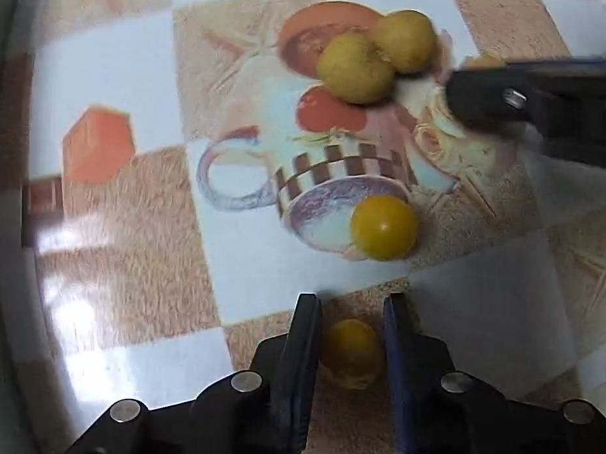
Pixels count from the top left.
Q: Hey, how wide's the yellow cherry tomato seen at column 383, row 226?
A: roughly 0.022 meters
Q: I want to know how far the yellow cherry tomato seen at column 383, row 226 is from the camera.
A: It's roughly 0.123 meters from the lens.
